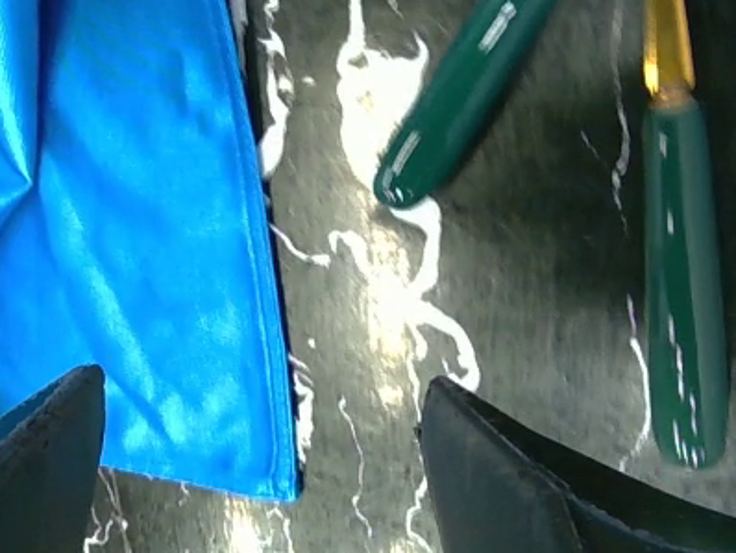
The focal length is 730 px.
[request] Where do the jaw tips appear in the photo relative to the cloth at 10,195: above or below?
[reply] Below.
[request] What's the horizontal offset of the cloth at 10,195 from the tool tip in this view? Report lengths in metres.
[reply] 0.086 metres left.
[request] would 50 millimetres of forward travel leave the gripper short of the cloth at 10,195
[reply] Yes.
